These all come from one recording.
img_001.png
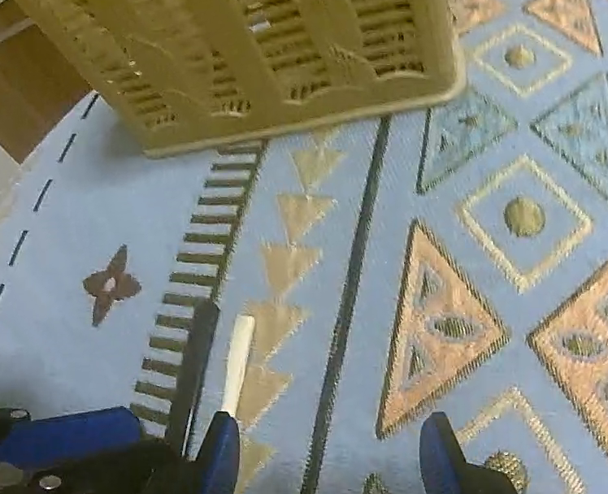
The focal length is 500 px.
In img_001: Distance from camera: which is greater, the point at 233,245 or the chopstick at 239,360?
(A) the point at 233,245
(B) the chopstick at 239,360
(A)
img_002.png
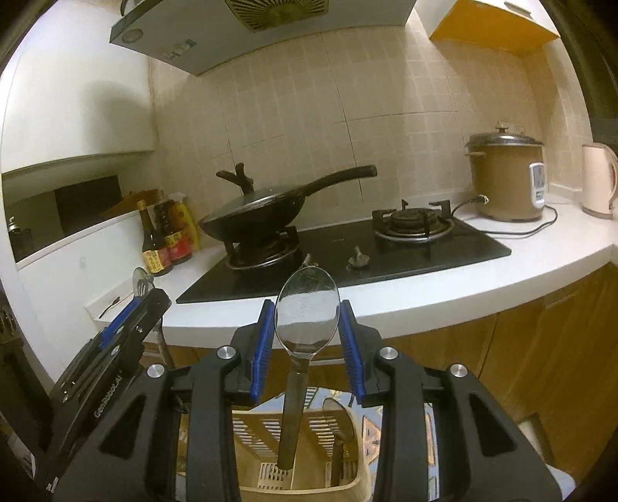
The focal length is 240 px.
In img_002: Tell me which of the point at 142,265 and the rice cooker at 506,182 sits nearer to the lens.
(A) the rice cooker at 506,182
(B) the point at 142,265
(A)
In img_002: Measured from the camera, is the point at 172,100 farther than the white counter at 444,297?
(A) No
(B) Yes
(B)
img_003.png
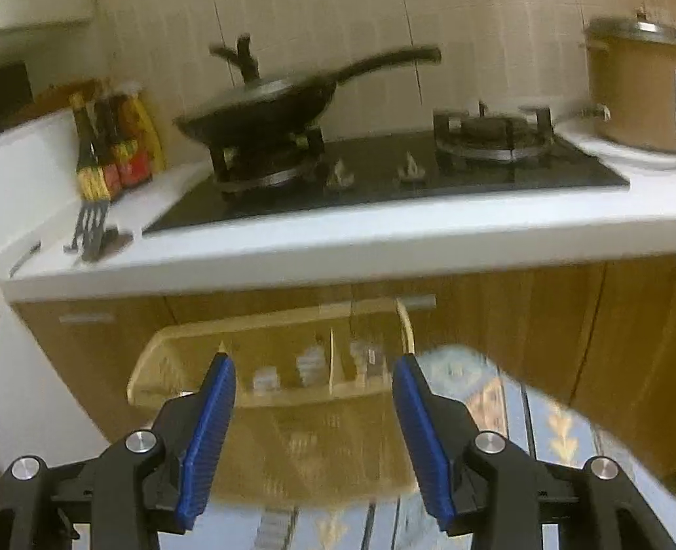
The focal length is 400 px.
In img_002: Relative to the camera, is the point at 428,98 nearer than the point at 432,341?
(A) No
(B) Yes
(A)
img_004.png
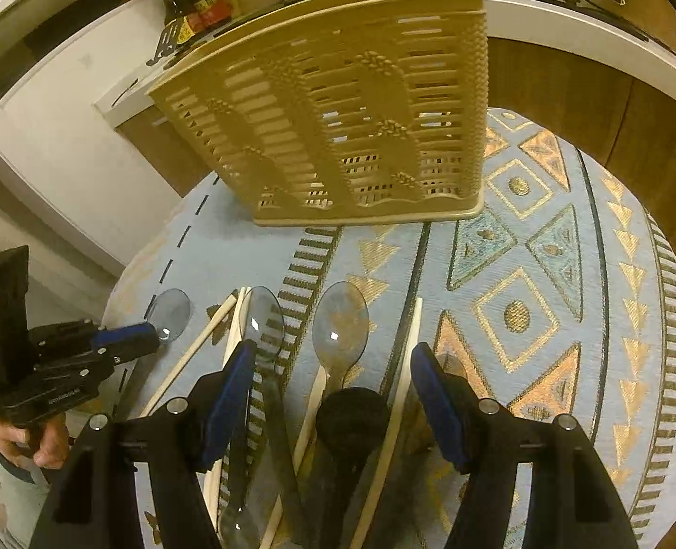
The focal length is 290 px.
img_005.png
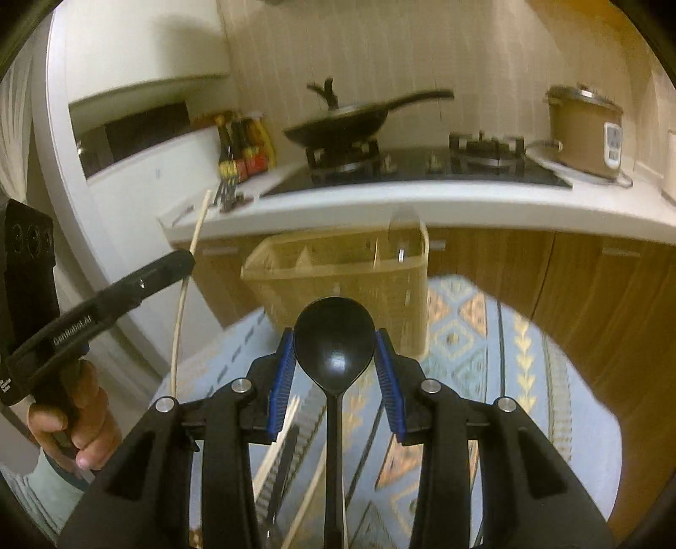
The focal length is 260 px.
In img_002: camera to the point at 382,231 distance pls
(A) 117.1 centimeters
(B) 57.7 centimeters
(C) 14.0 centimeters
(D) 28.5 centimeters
(B)
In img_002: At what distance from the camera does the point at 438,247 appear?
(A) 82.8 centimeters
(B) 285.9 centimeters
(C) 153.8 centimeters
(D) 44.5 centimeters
(D)
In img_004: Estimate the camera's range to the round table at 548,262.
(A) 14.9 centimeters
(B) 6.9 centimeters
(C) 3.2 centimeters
(A)
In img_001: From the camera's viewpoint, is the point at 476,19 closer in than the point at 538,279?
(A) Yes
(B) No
(B)
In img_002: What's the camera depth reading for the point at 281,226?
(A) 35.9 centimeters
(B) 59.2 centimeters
(B)
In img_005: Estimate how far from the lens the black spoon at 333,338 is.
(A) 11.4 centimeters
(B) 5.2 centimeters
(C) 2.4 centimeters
(A)
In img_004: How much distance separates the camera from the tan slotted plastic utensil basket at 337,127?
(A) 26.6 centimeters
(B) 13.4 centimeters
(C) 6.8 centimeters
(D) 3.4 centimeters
(B)
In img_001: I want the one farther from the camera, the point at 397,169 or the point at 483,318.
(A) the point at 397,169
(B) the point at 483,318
(A)
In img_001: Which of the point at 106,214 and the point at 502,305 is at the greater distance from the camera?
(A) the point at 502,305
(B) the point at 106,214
(B)
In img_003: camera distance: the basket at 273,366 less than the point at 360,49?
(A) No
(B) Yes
(B)
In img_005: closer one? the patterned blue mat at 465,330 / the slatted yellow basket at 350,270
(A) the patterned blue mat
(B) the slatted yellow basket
(B)
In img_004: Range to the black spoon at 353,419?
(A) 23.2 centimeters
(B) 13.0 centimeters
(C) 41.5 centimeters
(B)
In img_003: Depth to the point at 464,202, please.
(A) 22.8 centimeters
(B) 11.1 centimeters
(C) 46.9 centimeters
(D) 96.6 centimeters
(C)
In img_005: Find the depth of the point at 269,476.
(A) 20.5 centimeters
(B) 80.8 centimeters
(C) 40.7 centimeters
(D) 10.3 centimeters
(A)
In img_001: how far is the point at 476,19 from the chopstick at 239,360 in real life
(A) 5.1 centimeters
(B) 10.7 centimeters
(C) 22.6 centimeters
(C)
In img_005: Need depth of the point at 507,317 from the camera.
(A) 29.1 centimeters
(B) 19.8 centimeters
(A)
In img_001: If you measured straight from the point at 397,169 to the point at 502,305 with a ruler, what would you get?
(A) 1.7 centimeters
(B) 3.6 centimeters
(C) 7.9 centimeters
(C)
